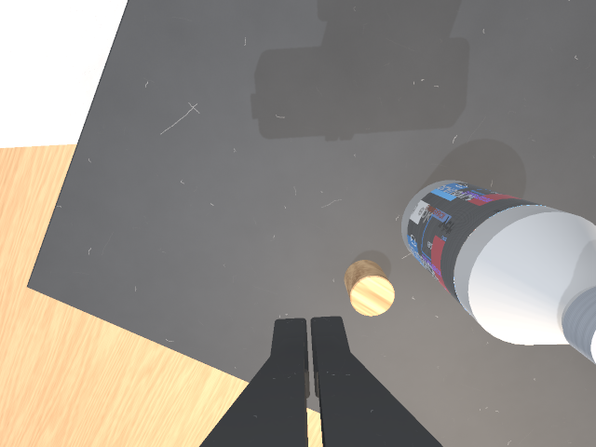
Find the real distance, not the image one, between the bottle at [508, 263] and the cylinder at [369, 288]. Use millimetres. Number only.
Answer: 108
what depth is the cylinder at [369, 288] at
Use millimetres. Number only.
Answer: 244
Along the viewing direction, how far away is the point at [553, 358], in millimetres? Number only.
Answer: 299
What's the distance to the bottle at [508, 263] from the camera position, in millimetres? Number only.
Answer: 149
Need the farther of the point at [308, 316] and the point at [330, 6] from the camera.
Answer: point at [308, 316]
